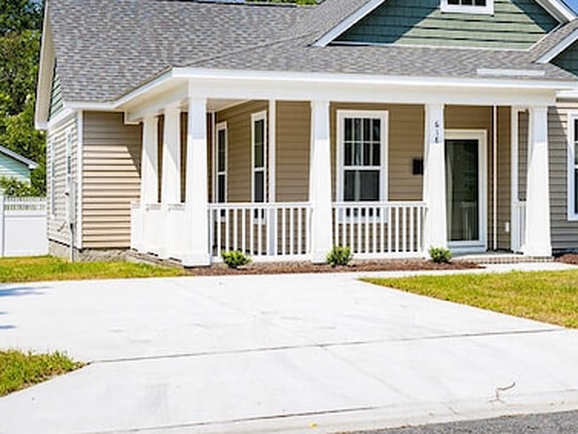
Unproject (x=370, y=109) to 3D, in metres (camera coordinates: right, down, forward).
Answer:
(1.53, -2.02, 19.22)

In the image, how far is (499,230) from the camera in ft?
65.2

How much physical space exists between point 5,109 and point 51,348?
46.7 m

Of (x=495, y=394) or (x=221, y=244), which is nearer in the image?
(x=495, y=394)

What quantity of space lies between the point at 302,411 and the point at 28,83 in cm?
5262

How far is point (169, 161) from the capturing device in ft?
60.4

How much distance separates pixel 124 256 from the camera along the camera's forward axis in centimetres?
2160

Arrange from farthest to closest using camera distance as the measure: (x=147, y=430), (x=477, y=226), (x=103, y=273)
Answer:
(x=477, y=226)
(x=103, y=273)
(x=147, y=430)

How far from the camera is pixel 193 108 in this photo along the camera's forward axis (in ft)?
54.0

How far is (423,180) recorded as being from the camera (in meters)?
18.8

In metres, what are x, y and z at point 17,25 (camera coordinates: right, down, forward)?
(-18.84, -13.34, 72.20)

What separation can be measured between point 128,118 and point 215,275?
6.33 meters

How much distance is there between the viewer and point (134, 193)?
21.8 meters

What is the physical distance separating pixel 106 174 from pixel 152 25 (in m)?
4.19

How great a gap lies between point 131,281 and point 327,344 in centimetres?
676

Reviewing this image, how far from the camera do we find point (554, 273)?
51.9 ft

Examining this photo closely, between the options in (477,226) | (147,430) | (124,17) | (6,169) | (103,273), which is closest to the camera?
(147,430)

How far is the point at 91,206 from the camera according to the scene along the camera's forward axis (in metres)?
21.6

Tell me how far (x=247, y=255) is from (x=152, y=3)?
9.42 meters

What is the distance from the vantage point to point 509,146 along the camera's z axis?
19.4m

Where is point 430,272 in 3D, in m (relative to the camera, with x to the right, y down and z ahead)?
(2.29, 0.90, 16.67)

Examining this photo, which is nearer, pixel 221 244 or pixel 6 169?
pixel 221 244

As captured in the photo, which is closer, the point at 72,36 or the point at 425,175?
the point at 425,175
